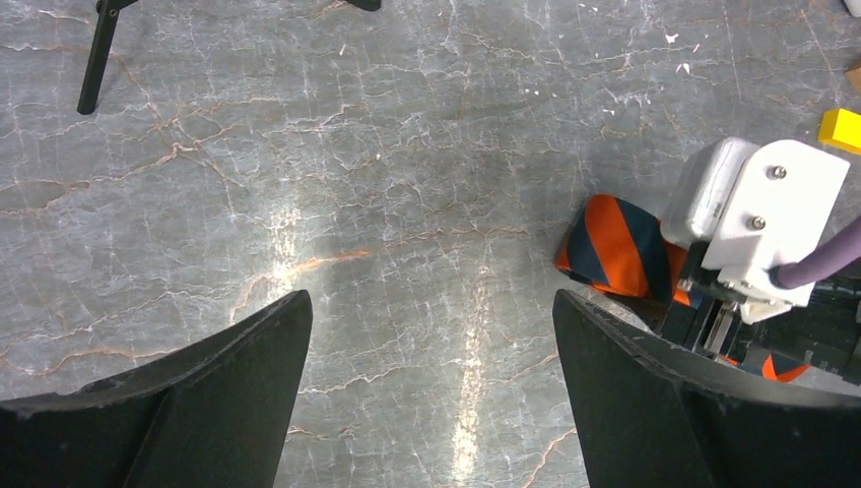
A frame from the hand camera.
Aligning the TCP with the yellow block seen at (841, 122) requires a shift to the right.
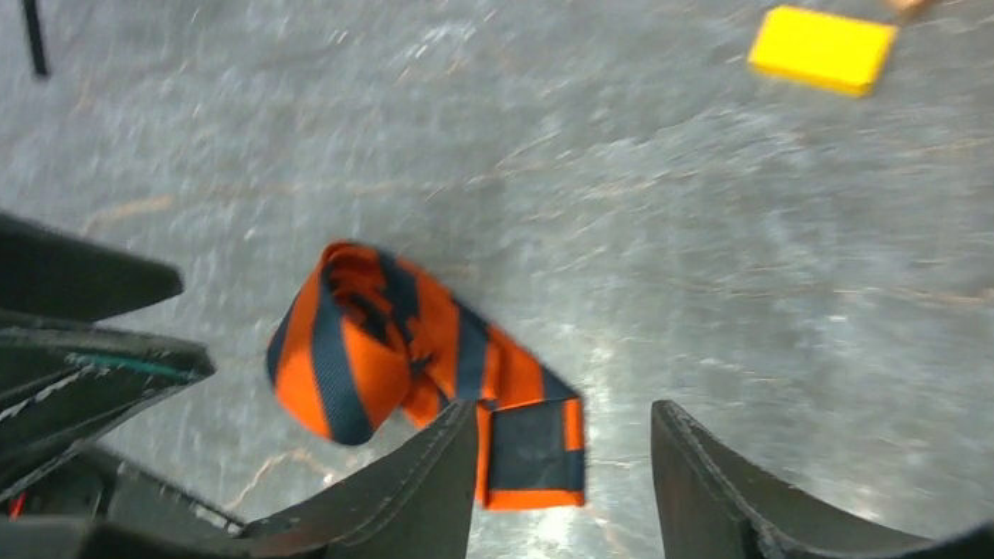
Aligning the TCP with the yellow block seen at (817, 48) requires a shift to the right.
